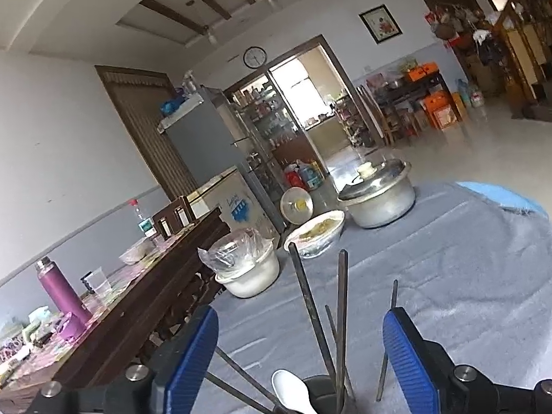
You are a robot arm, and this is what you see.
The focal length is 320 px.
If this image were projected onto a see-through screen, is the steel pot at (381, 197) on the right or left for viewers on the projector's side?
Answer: Right
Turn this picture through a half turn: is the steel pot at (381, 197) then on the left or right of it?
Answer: Left
